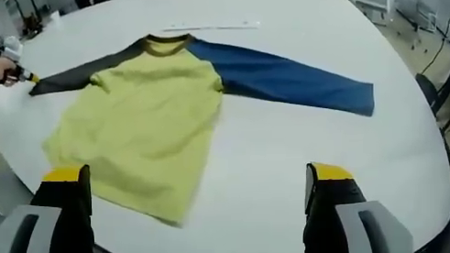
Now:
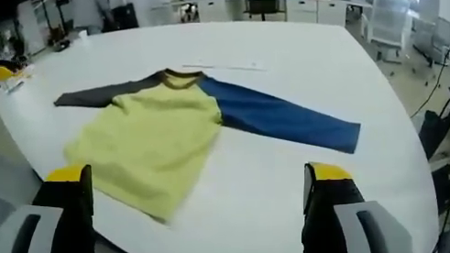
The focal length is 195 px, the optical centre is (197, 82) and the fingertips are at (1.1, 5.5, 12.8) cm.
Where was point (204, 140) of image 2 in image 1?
[205, 115]
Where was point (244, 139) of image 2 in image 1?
[251, 107]
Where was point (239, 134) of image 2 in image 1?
[245, 101]
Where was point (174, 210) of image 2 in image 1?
[184, 209]
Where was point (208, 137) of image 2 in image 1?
[209, 111]
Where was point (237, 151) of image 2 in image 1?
[247, 123]
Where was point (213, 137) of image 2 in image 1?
[214, 109]
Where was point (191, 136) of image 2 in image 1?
[187, 110]
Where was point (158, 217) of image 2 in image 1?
[166, 220]
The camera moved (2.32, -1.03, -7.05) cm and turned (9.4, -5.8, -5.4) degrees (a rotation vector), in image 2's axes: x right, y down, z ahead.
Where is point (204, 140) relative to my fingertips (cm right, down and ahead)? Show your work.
Same point in image 1: (205, 115)
Lens distortion: small
With the camera's turn undone = (205, 115) rotated by (-9.4, 5.8, 5.4) degrees = (221, 151)
Parallax in x = 221 − 204 = 17 px
Pixels from centre = 221 − 197 = 24 px
Depth = (focal length × move right − pixels from centre × move ahead) / parallax = (195 × 2.32 − 24 × (-7.05)) / 17 = (452.4 − (-169.2)) / 17 = 621.6 / 17 = 36.6 cm
Right of the camera ≈ 1.3 cm
Down from the camera ≈ 11.4 cm
Offset = (right, down, depth) − fingertips = (1.3, 11.4, 36.6) − (1.1, 5.5, 12.8) = (0.2, 5.9, 23.8) cm
Between the fingers? no
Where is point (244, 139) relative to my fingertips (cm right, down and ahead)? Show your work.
Same point in image 1: (251, 107)
Lens distortion: small
With the camera's turn undone = (251, 107) rotated by (-9.4, 5.8, 5.4) degrees = (271, 148)
Parallax in x = 271 − 244 = 27 px
Pixels from centre = 271 − 197 = 74 px
Depth = (focal length × move right − pixels from centre × move ahead) / parallax = (195 × 2.32 − 74 × (-7.05)) / 27 = (452.4 − (-521.7)) / 27 = 974.1 / 27 = 36.1 cm
Right of the camera ≈ 9.0 cm
Down from the camera ≈ 11.3 cm
Offset = (right, down, depth) − fingertips = (9.0, 11.3, 36.1) − (1.1, 5.5, 12.8) = (7.9, 5.8, 23.3) cm
Between the fingers? no
